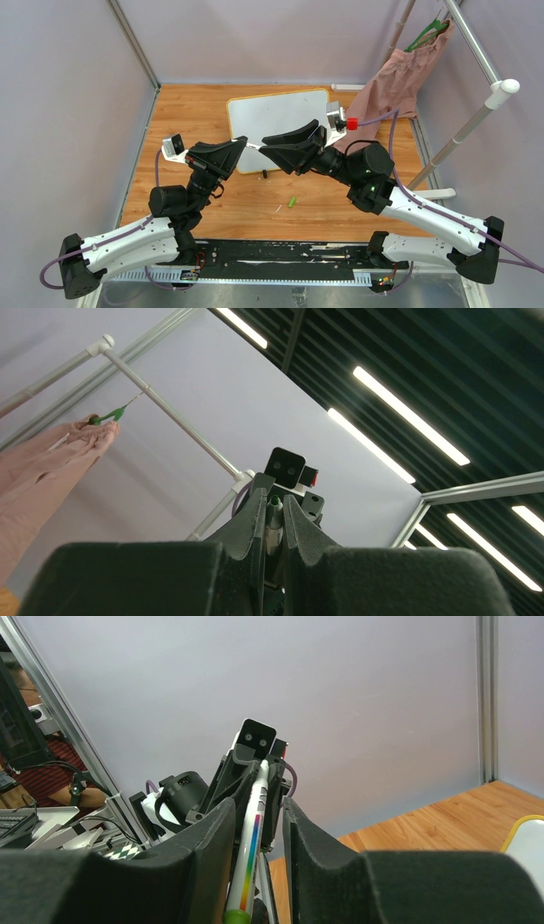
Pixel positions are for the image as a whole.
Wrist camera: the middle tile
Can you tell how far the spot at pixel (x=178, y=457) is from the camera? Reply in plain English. 816 mm, roughly.
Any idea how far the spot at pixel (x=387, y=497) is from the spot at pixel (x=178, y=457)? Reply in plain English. The distance is about 659 mm.
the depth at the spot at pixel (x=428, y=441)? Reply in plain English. I'd say 2201 mm.
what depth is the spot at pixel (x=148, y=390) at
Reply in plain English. Approximately 638 mm.
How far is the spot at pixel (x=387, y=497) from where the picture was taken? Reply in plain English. It's roughly 884 mm from the lens.
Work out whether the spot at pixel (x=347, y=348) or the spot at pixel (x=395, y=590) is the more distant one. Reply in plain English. It would be the spot at pixel (x=347, y=348).
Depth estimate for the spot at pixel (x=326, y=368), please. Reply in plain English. Close to 2372 mm.
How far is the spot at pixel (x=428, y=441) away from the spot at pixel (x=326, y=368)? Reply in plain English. ~1034 mm
